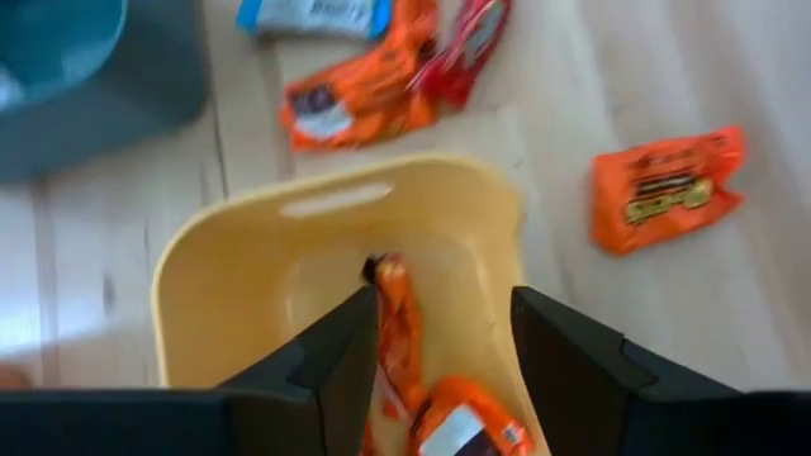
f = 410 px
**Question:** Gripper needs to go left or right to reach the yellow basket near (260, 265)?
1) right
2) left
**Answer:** 2

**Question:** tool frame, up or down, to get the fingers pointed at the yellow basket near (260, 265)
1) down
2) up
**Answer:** 1

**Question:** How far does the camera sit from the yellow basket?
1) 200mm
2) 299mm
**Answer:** 1

